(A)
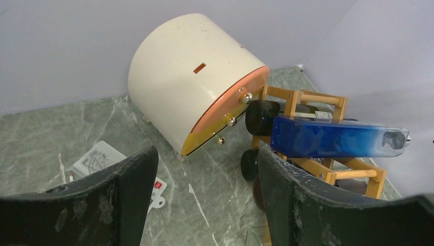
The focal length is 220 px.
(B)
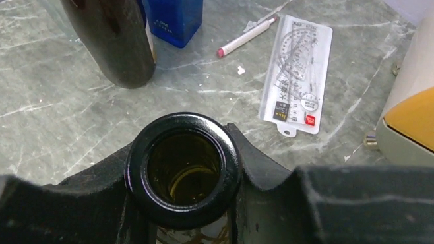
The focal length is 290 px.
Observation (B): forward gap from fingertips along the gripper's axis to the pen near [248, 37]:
25.2 cm
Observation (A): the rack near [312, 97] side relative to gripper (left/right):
Right
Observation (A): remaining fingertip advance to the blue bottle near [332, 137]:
13.2 cm
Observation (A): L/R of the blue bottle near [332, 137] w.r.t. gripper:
Right
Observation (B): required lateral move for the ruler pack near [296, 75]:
Right
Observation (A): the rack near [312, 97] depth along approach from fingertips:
22.2 cm
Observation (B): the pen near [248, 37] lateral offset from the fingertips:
Right by 6.6 cm
